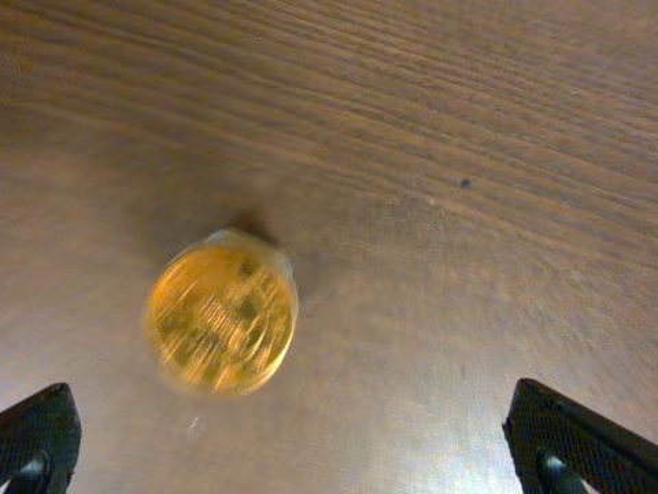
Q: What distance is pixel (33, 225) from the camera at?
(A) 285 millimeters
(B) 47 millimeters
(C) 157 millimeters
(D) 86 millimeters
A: C
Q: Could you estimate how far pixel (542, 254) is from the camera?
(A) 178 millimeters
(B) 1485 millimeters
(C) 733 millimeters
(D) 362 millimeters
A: A
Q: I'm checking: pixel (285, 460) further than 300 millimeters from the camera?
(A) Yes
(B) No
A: B
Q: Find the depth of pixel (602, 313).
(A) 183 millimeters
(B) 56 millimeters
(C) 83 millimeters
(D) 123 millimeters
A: A
